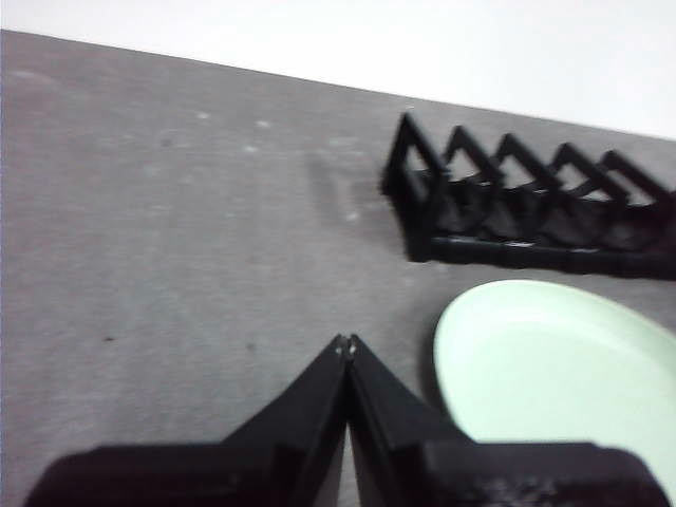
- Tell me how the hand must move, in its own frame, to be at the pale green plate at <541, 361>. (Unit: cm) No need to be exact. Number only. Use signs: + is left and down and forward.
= -13, 10, 15
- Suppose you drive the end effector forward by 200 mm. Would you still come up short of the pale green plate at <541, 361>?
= no
